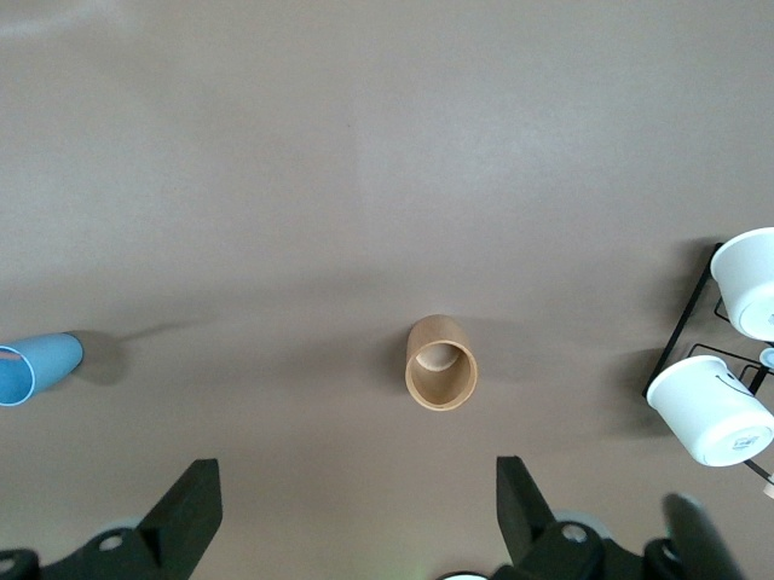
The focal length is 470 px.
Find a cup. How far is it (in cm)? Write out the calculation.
Pixel: (36, 366)
Endpoints: (34, 338), (44, 389)
Span in the image = sqrt((44 - 34)^2 + (389 - 338)^2) = 52 px
True span ≈ 6.7 cm
Distance from the camera = focal length * true span / span in the image = 470 * 6.7 / 52 = 60.6 cm
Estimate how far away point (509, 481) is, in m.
0.131
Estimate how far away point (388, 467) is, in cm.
67.9
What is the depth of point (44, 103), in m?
0.607
